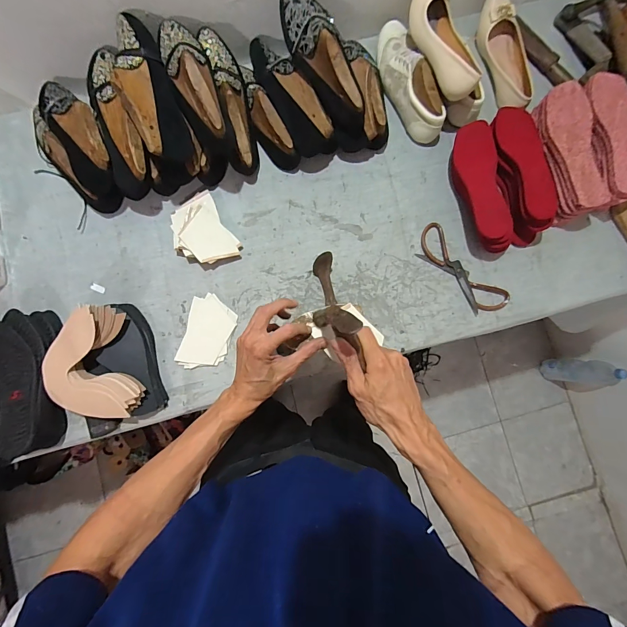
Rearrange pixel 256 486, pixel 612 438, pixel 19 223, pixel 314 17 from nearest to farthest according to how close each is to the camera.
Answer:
pixel 256 486
pixel 314 17
pixel 19 223
pixel 612 438

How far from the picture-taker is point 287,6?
1.876ft

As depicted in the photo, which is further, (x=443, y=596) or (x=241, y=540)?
(x=241, y=540)

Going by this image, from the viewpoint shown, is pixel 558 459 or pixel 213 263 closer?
pixel 213 263

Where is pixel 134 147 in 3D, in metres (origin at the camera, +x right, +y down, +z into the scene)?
(-0.303, -0.280, 0.573)

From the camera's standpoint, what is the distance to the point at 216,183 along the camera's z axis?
0.683m

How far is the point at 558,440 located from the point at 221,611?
1.576m

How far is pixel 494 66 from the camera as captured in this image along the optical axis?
70.9 cm

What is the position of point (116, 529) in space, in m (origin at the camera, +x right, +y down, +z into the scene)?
(-0.199, 0.218, 0.342)

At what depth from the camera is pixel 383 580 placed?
227mm

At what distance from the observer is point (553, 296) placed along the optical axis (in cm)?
68.6

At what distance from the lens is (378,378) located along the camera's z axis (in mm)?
396

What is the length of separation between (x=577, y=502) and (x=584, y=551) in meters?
0.201

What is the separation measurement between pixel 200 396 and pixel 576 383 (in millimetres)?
1387

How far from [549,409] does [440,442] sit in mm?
1276

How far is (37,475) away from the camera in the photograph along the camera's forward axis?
1211mm

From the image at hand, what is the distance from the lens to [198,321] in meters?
0.661

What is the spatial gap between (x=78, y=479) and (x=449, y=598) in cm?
162.6

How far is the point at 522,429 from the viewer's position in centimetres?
134.9

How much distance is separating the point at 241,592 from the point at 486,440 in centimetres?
138.8

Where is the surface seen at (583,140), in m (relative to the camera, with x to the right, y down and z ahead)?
(0.501, -0.321, 0.630)

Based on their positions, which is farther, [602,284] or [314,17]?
[602,284]

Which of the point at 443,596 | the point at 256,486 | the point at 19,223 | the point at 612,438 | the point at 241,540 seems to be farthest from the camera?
the point at 612,438
